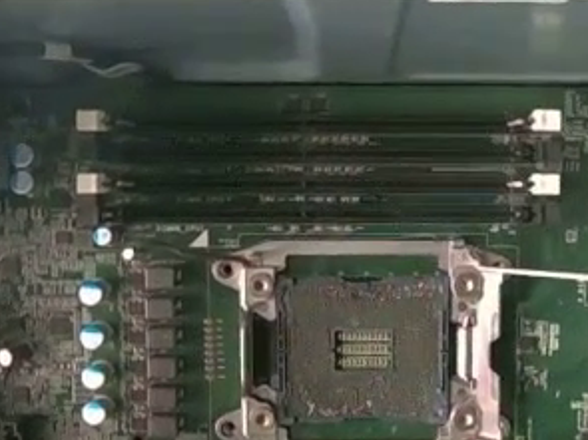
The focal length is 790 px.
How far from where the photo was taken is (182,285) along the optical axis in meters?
0.279

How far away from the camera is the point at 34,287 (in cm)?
28.4

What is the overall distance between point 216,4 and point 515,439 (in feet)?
0.593

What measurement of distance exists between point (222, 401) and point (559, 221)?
13.4 centimetres

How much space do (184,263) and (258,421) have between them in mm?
60

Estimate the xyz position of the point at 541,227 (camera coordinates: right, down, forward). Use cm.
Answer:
(8.6, 0.3, 26.9)

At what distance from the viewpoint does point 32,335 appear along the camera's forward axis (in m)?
0.284

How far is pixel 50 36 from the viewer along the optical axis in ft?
0.736

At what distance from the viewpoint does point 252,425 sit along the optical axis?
27.1 centimetres

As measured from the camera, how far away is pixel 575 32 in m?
0.192

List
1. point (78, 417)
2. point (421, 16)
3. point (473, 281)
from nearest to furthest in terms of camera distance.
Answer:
point (421, 16), point (473, 281), point (78, 417)

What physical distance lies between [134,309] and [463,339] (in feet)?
0.376

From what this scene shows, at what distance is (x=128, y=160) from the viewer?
0.276m

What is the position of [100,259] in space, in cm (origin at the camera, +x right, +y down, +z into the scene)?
(-6.7, 1.4, 28.2)

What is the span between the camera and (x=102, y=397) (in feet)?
0.916

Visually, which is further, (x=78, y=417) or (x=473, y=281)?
(x=78, y=417)

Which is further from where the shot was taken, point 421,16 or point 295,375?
point 295,375
